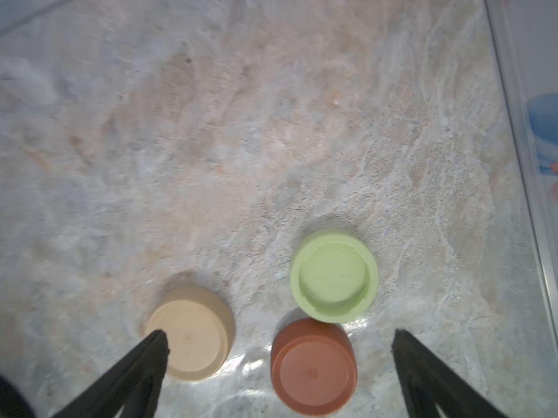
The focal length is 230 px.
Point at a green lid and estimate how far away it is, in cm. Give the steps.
Pixel: (334, 280)
Opposite edges: (334, 229), (334, 322)
Span in pixels = 322 − 229 = 93 px
Physical span ≈ 8.2 cm
Depth = focal length × physical span / span in pixels = 230 × 8.2 / 93 = 20.3 cm
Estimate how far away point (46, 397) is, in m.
0.259
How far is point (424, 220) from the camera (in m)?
0.219
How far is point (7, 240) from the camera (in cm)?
23.8
